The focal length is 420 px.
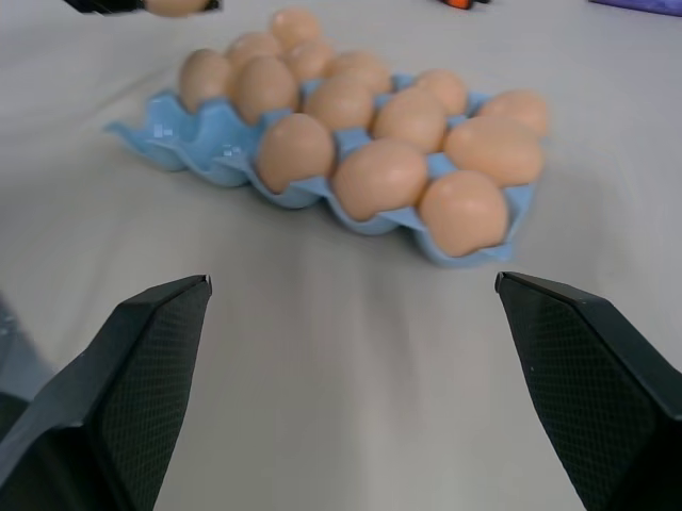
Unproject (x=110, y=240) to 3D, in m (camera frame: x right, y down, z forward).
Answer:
(-0.116, -0.007, 0.214)

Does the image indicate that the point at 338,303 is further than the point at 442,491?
Yes

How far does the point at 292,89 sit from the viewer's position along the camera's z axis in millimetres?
250

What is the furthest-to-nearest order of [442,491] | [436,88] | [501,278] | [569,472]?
1. [436,88]
2. [442,491]
3. [501,278]
4. [569,472]

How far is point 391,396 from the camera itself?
0.534 ft

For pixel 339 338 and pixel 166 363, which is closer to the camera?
pixel 166 363

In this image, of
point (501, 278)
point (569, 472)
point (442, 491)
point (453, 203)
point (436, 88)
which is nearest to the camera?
point (569, 472)

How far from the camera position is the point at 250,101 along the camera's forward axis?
9.58 inches

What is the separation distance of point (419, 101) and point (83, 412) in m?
0.21

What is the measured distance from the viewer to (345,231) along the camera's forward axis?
22.5cm

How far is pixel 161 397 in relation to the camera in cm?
7.2

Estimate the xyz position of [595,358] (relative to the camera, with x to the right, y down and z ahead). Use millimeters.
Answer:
(41, 17, 67)

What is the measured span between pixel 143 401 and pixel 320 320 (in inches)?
4.82

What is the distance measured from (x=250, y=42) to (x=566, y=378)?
287mm

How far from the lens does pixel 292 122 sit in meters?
0.21

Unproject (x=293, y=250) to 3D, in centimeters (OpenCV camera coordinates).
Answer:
(-2.2, -0.2, 21.4)

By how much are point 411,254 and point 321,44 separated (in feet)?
0.53

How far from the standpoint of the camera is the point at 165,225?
0.733 ft

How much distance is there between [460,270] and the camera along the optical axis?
0.21 metres

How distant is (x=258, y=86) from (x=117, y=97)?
0.462 feet

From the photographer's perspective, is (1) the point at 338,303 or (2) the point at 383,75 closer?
(1) the point at 338,303

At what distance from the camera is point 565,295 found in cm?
7.9

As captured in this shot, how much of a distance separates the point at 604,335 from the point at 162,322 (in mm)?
74
